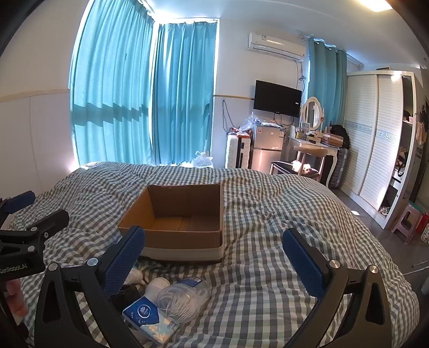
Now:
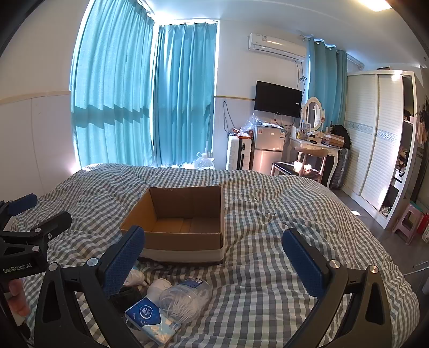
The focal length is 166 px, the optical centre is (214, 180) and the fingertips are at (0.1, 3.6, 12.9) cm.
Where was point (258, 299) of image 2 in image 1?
[258, 298]
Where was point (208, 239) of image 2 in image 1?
[207, 237]
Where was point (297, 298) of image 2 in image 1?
[298, 297]
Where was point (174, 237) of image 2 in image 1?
[173, 235]
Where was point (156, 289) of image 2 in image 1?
[154, 288]
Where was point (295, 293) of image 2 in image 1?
[296, 292]
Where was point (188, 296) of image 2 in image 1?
[186, 295]
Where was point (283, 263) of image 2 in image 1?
[283, 261]
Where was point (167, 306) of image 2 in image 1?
[165, 305]
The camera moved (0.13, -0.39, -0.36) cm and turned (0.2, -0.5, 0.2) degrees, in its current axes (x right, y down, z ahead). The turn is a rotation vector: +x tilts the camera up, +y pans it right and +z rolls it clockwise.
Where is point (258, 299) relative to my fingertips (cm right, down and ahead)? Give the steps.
Match in image 1: (258, 298)
Lens distortion: too large to triangulate
Estimated depth: about 20.3 cm
Right of the camera: about 6.9 cm
Down from the camera: about 18.7 cm
From the fingertips = (right, down, depth) - fingertips = (6.9, 18.7, 20.3) - (0.1, 3.6, 12.9) = (6.8, 15.1, 7.4) cm
Between the fingers? no
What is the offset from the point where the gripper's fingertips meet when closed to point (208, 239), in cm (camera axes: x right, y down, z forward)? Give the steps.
Match in image 1: (207, 237)
Lens distortion: small
With the camera's turn undone = (207, 237) rotated by (-0.2, 0.5, -0.2) degrees = (209, 238)
Parallax in x = 209 - 208 = 1 px, too small to triangulate
Estimated depth: about 30.2 cm
Right of the camera: about -1.2 cm
Down from the camera: about 11.3 cm
From the fingertips = (right, down, depth) - fingertips = (-1.2, 11.3, 30.2) - (0.1, 3.6, 12.9) = (-1.3, 7.7, 17.3) cm
Between the fingers? no
